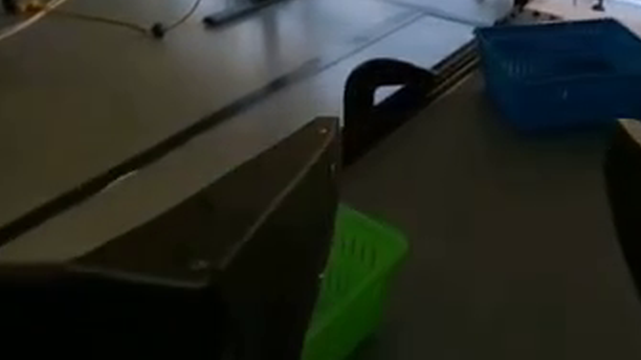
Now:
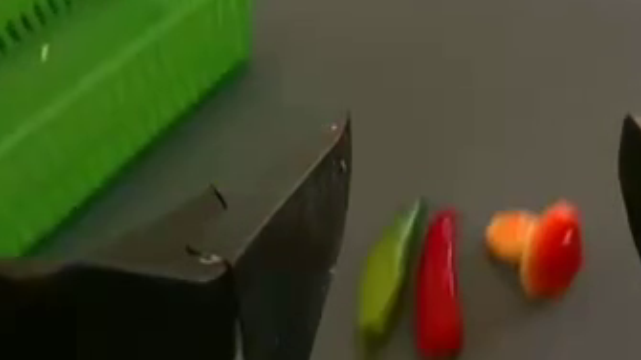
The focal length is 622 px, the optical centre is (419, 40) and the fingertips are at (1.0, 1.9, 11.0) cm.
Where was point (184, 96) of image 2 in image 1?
out of view
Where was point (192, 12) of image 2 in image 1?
[353, 300]
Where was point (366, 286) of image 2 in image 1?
out of view
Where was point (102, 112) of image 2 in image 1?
out of view
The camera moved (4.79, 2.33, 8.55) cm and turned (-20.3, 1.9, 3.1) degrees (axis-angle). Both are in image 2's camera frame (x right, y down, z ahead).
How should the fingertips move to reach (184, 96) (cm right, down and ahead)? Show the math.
In image 1: out of view, so can't triangulate
Estimated depth ~ 25.3 cm
Right of the camera = (x - centre x) * depth / focal length = (184 - 419) * 25.3 / 622 = -9.6 cm
Down from the camera = (y - centre y) * depth / focal length = (96 - 40) * 25.3 / 622 = 2.3 cm
From the fingertips = (right, down, depth) - fingertips = (-9.6, 2.3, 25.3) - (1.0, 1.9, 11.0) = (-10.6, 0.4, 14.3) cm
Is that point where the fingertips would close? no
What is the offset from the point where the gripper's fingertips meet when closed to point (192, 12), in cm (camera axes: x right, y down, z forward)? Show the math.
In image 1: (353, 300)
Lens distortion: small
With the camera's turn undone = (353, 300) rotated by (20.3, -1.9, -3.1) degrees = (345, 70)
Shift in x = 345 - 192 = 153 px
Pixels from centre = 345 - 419 = -74 px
Depth = (focal length * move right - pixels from centre * move ahead) / shift = (622 * 4.79 - (-74) * 8.55) / 153 = (2979.38 - (-632.7)) / 153 = 3612.08 / 153 = 23.6 cm
Right of the camera = (x - centre x) * depth / focal length = (192 - 419) * 23.6 / 622 = -8.6 cm
Down from the camera = (y - centre y) * depth / focal length = (12 - 40) * 23.6 / 622 = -1.1 cm
From the fingertips = (right, down, depth) - fingertips = (-8.6, -1.1, 23.6) - (1.0, 1.9, 11.0) = (-9.6, -3.0, 12.6) cm
Is that point where the fingertips would close? no
